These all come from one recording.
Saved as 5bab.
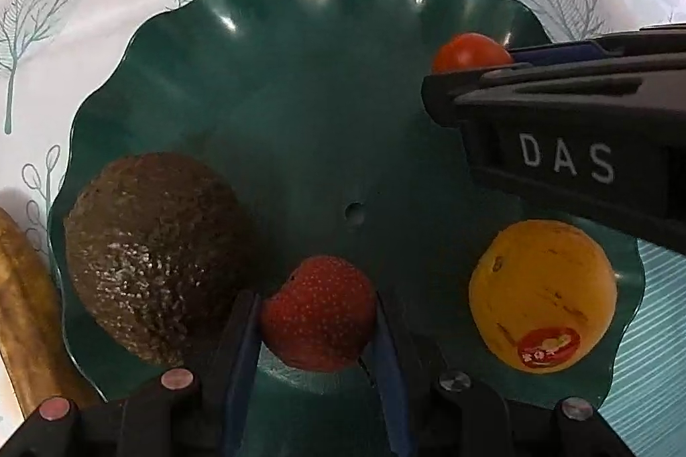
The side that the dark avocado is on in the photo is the left.
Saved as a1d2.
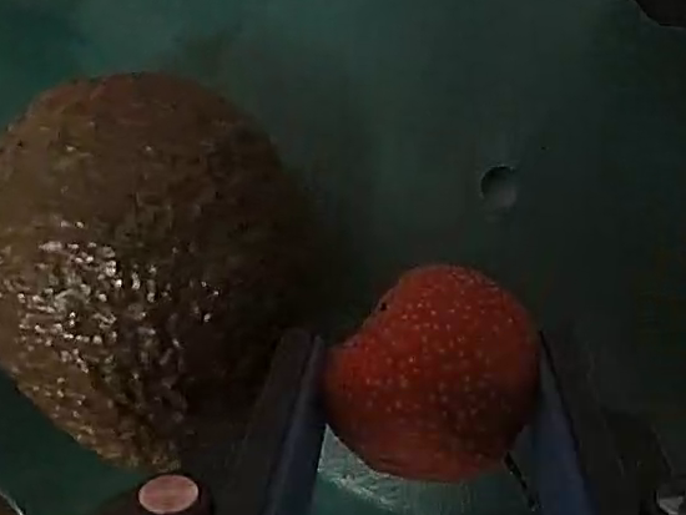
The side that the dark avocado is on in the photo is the left.
